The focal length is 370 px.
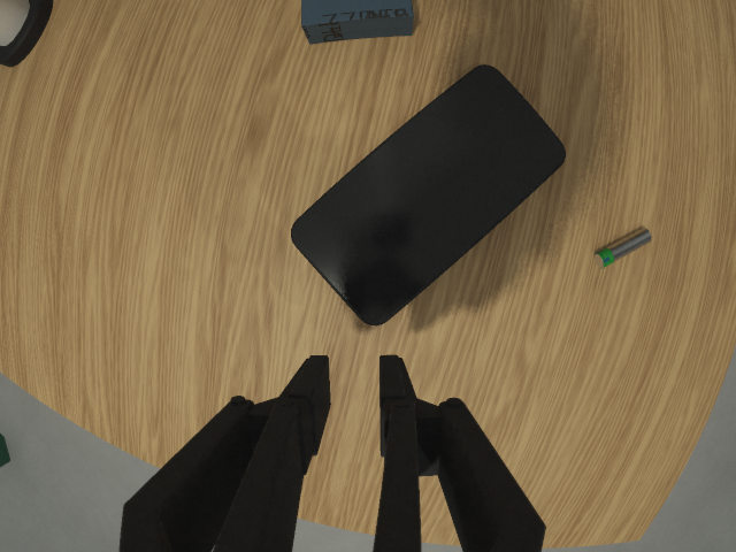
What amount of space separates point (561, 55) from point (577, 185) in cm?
8.9

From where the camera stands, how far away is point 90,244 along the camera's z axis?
0.223 meters

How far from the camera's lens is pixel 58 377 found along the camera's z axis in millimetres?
241

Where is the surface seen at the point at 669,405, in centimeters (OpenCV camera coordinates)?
(23.9, 10.3, 21.2)

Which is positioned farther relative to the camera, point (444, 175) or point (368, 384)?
point (368, 384)

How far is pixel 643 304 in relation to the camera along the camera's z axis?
20.5cm

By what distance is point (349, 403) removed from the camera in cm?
22.4

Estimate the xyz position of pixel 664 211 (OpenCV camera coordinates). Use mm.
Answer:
(205, -45, 196)

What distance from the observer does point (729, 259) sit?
0.639ft

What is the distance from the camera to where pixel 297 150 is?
207 millimetres

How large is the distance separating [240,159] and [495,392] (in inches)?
8.48

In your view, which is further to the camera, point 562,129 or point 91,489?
point 91,489

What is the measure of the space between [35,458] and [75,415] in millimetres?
1727

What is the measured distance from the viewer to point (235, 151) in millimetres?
209

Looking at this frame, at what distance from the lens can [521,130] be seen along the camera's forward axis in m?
0.190

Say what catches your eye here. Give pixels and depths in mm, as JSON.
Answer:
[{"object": "box", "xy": [355, 18], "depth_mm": 172}, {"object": "phone", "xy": [428, 194], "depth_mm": 198}, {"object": "battery", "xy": [622, 247], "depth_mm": 192}]

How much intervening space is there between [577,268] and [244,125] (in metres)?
0.225

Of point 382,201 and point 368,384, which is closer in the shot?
point 382,201
